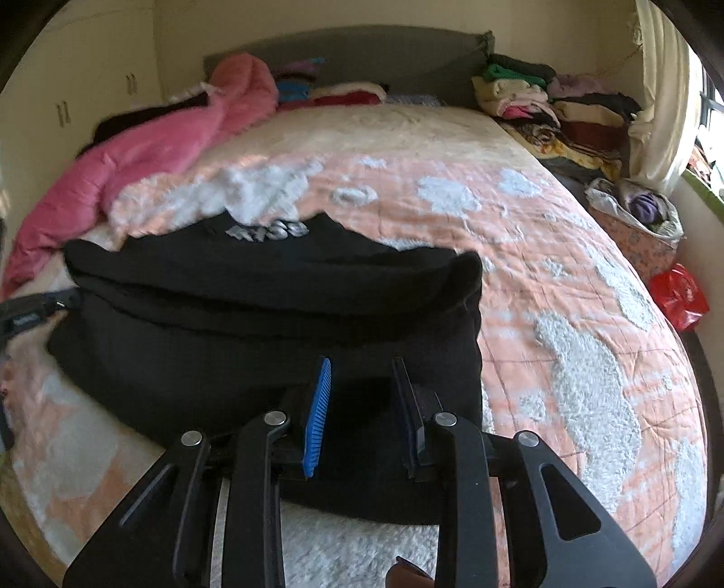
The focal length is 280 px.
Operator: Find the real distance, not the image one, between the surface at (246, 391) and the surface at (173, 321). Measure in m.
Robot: 0.087
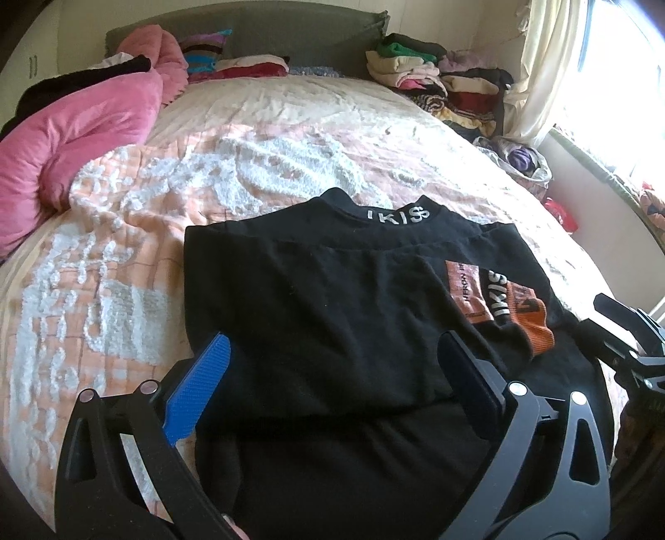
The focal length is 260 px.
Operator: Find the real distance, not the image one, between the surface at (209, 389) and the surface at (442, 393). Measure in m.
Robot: 0.142
